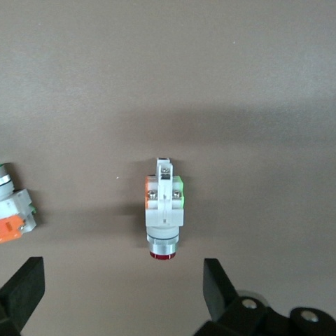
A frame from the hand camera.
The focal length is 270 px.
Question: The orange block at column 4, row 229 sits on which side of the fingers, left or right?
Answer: For the orange block at column 4, row 229, it's left.

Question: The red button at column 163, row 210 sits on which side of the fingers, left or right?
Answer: For the red button at column 163, row 210, it's right.

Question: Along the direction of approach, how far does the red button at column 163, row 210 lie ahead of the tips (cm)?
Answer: 5.3 cm.

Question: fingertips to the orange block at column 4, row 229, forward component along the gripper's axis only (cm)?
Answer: Approximately 6.2 cm.

